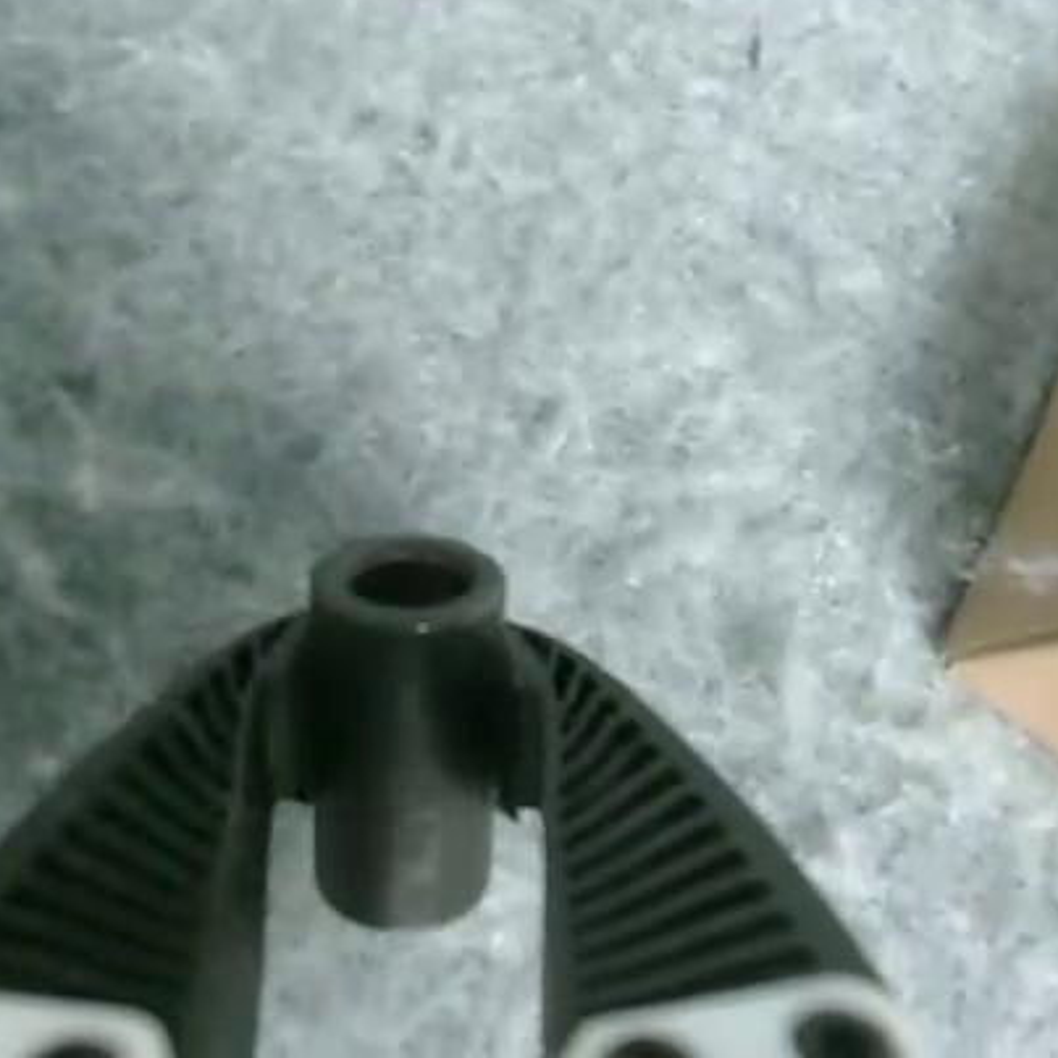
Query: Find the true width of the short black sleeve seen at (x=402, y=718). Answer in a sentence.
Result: To grasp the short black sleeve seen at (x=402, y=718), the gripper must open about 2.5 centimetres.
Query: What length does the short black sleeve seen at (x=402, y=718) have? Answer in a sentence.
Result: Taking its longest dimension, the short black sleeve seen at (x=402, y=718) measures about 3.9 centimetres.
